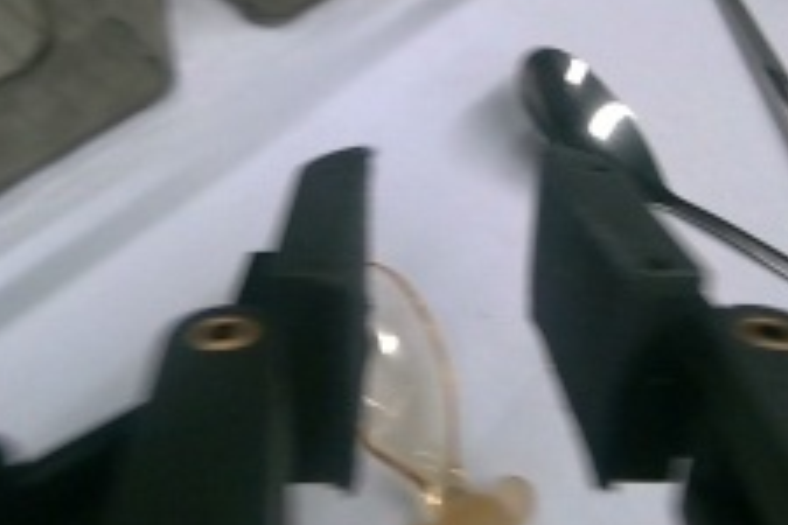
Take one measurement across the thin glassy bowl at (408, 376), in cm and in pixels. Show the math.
Real size ≈ 5.0 cm
Opposite edges: (396, 276), (417, 502)
Size in the image = √((417 - 396)² + (502 - 276)²) = 227 px
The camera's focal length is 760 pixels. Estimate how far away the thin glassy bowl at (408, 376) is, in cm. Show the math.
Distance from the camera = focal length · real size / size in the image = 760 · 5.0 / 227 = 16.7 cm
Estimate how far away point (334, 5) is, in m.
0.240
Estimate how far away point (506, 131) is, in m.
0.213
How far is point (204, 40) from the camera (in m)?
0.224
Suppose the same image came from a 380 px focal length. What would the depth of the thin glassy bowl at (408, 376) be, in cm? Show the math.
Distance from the camera = focal length · real size / size in the image = 380 · 5.0 / 227 = 8.4 cm
